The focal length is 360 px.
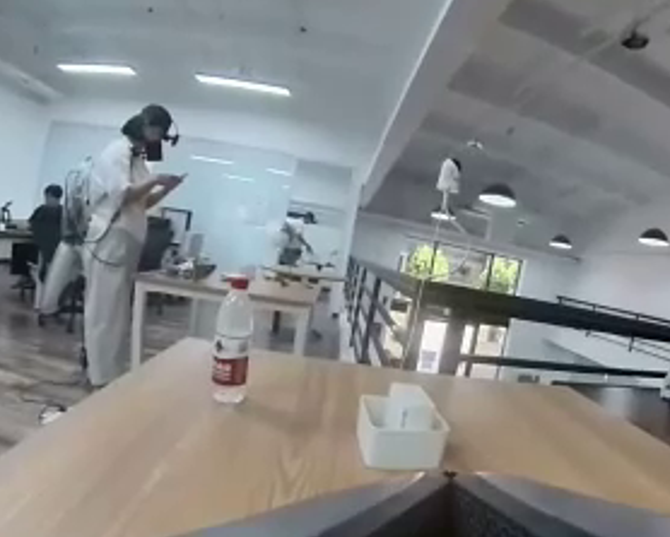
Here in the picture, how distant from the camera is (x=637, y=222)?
4.836 meters

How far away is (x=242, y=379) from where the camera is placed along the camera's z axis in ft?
2.177

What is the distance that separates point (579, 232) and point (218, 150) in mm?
6250

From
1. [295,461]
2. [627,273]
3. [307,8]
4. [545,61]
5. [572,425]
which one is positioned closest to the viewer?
[295,461]

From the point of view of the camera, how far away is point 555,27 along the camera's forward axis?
272.5 cm

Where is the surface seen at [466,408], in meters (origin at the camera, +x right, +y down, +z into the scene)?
(0.286, 0.322, 0.752)

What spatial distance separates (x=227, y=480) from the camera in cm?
43.1

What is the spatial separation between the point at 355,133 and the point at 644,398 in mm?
5345

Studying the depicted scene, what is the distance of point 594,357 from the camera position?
5.162 metres

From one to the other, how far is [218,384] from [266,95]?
18.295 feet

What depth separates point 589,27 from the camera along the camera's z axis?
252.6 cm

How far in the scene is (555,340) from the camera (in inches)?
239.69

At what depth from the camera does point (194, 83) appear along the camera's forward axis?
5.301 metres

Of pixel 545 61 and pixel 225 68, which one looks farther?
pixel 225 68

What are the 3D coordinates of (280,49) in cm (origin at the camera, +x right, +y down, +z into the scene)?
(-85.9, -295.4, 477.9)

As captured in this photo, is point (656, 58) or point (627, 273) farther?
point (627, 273)

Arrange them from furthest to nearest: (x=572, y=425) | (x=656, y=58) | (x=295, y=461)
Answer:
1. (x=656, y=58)
2. (x=572, y=425)
3. (x=295, y=461)

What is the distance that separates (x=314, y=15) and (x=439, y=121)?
2.355 meters

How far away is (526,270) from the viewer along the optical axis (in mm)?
6328

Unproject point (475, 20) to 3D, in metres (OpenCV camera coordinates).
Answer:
(0.529, -1.081, 1.324)

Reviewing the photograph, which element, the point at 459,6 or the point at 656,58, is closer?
the point at 459,6

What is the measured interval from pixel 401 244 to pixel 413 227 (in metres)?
0.367

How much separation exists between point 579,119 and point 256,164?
4551mm
